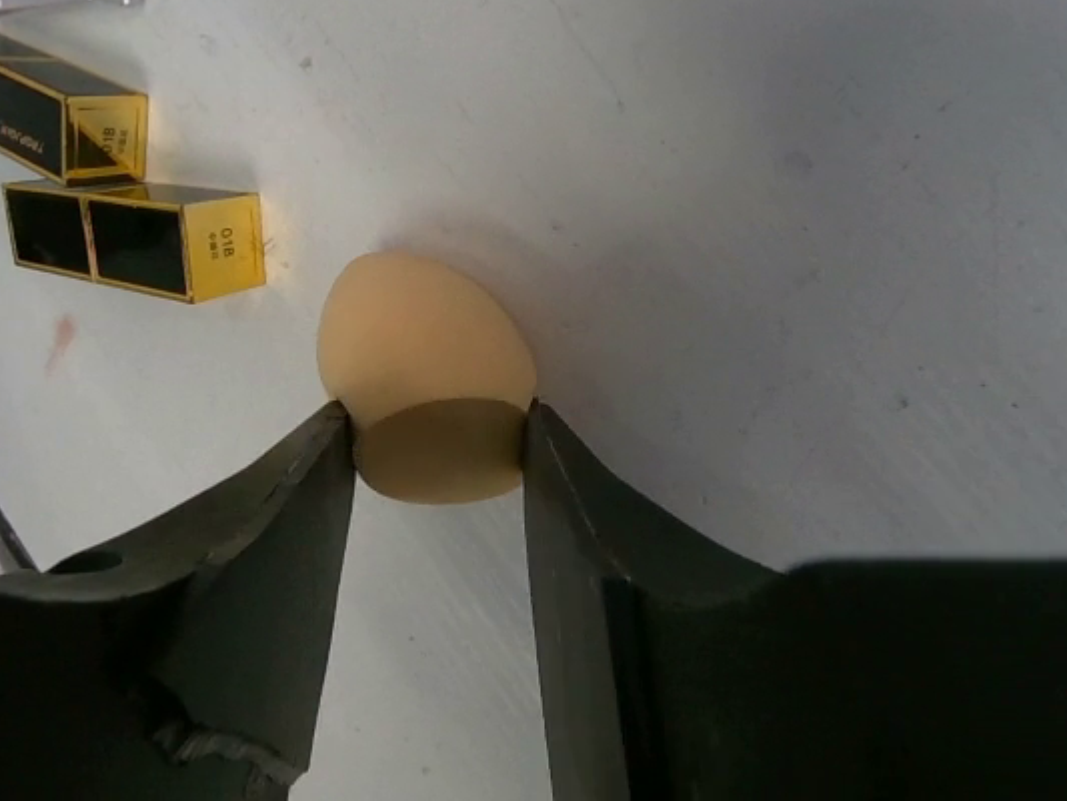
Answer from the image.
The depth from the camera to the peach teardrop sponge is 135 millimeters.
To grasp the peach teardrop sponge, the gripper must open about 40 millimeters.
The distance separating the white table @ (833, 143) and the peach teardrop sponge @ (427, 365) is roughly 73 millimeters.
